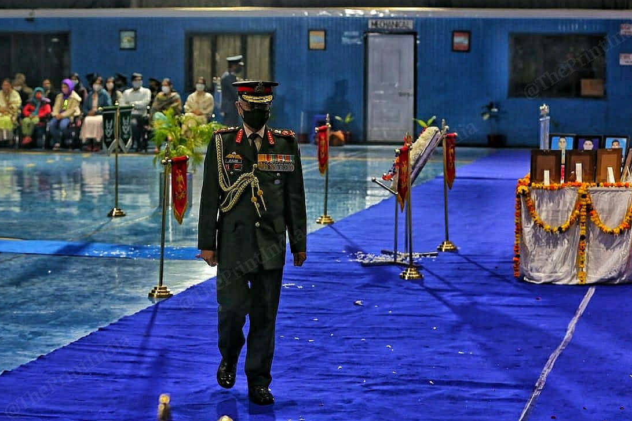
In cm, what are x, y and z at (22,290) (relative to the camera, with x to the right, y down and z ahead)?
(-240, 65, 870)

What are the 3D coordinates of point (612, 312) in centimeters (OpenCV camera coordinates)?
(216, 75, 777)

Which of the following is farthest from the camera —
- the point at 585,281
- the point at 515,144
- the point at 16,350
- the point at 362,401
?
the point at 515,144

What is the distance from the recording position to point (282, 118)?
27449mm

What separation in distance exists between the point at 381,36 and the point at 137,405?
22.2m

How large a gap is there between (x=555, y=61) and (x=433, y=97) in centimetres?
313

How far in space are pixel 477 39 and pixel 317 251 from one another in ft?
56.4

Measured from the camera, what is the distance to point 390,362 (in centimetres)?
642

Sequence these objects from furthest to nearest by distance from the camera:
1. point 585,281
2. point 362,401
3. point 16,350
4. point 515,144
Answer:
1. point 515,144
2. point 585,281
3. point 16,350
4. point 362,401

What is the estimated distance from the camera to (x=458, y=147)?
87.5 ft

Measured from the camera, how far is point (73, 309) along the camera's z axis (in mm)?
7932

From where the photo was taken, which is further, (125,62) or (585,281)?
(125,62)

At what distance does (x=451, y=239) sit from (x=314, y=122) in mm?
15875

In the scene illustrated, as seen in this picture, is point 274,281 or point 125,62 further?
point 125,62

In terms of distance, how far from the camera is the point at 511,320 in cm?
754

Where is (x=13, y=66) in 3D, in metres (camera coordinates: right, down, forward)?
(-8.12, -3.88, 28.57)

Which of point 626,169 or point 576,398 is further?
point 626,169

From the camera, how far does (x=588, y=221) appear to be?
8.83m

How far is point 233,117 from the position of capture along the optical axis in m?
20.6

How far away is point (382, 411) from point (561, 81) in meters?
22.0

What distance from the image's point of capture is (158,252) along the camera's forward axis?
34.5 ft

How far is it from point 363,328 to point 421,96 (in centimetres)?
2006

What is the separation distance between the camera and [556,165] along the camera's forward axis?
29.3 ft
